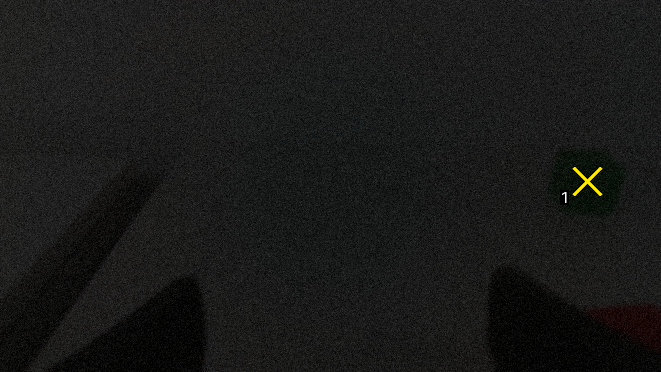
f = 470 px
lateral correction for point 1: right
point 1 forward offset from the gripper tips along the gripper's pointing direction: 336 mm
